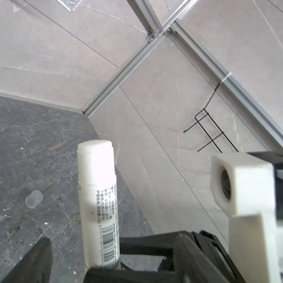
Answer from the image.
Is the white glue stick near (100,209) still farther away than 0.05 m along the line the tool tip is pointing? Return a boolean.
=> false
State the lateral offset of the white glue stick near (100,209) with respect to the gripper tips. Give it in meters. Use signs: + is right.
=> -0.007
